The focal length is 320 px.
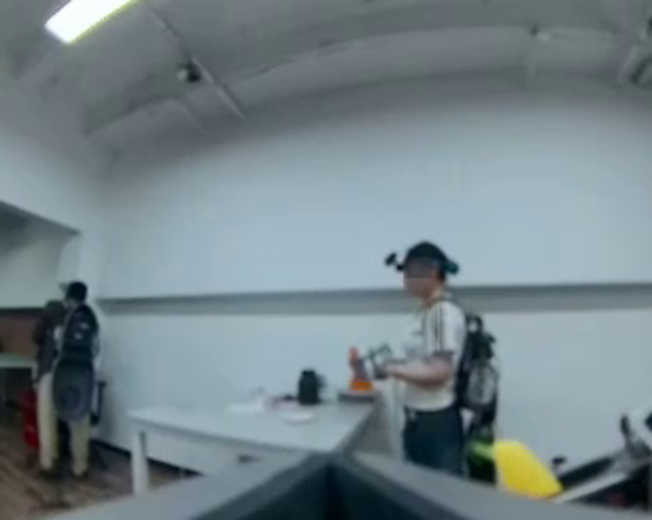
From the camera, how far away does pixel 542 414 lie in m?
1.53

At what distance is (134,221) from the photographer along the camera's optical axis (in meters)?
2.82

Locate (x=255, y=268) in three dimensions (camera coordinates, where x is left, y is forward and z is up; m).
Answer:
(0.505, 2.278, -0.057)

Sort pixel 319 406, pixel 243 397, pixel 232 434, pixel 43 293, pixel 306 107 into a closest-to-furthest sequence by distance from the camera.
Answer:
pixel 232 434, pixel 319 406, pixel 243 397, pixel 306 107, pixel 43 293

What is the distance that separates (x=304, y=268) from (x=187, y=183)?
1412mm

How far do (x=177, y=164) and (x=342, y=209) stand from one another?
171.1cm

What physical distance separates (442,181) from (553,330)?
1156 mm

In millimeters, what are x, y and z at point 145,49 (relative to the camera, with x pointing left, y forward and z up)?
(1453, 2210, 1748)

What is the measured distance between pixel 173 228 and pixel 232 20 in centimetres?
171.3

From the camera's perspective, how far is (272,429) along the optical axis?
1188 mm

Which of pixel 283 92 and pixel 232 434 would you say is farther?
pixel 283 92

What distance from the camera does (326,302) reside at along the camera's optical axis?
212.6 centimetres

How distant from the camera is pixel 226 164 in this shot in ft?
8.56

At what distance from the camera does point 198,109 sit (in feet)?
8.73

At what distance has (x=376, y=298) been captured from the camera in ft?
6.65

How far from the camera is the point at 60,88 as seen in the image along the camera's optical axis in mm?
2398

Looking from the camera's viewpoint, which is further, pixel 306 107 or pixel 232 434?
pixel 306 107

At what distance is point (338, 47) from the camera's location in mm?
1999

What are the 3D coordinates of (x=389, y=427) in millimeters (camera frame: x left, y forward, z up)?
(-395, 1782, -1028)

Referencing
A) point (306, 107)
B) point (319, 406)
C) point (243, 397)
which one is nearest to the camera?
point (319, 406)

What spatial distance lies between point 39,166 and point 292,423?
3.10m

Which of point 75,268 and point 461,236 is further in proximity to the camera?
point 75,268

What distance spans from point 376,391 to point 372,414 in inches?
6.05
